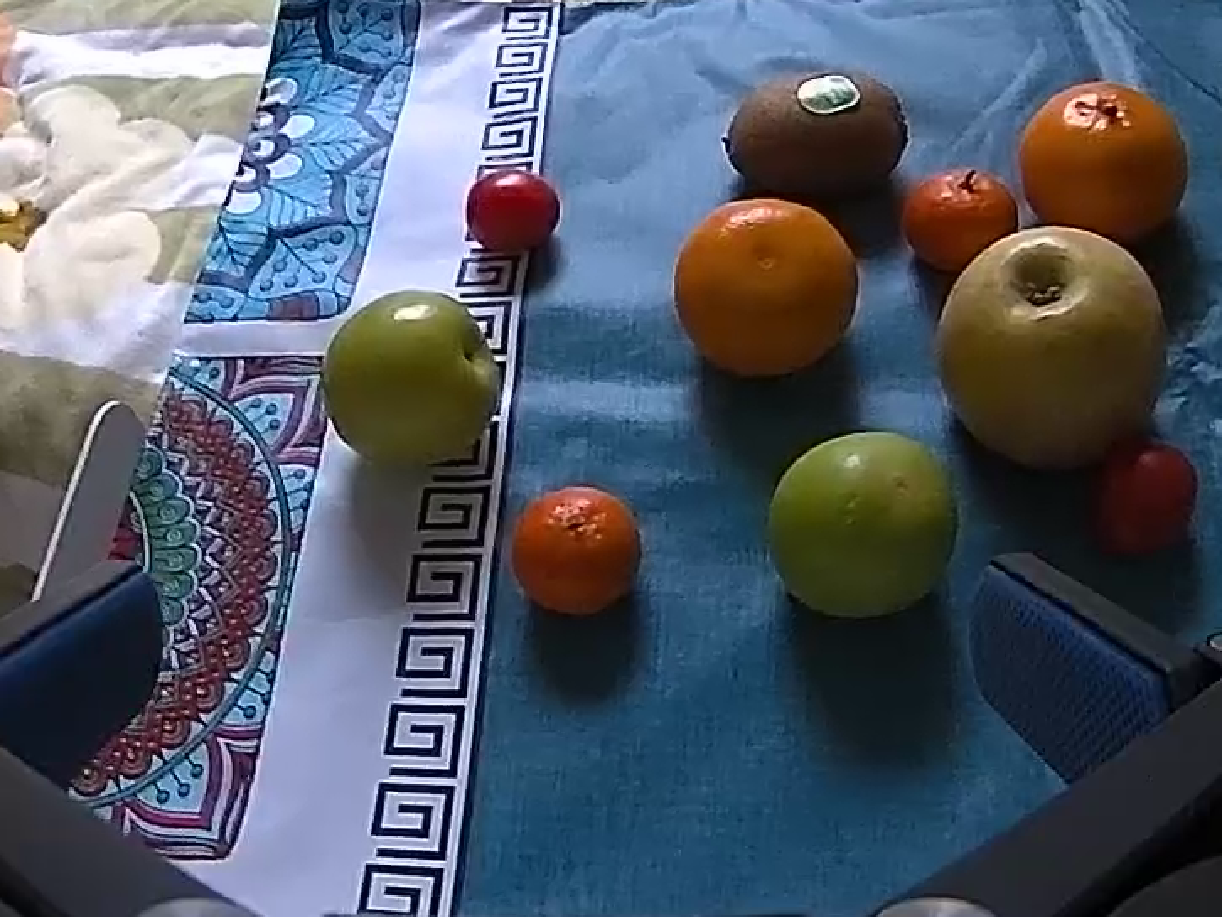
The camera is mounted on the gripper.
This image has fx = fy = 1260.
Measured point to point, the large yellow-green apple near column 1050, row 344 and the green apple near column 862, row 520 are 3.0 inches apart.
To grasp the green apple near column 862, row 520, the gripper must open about 2.1 inches.
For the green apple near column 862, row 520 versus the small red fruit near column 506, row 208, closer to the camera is the green apple.
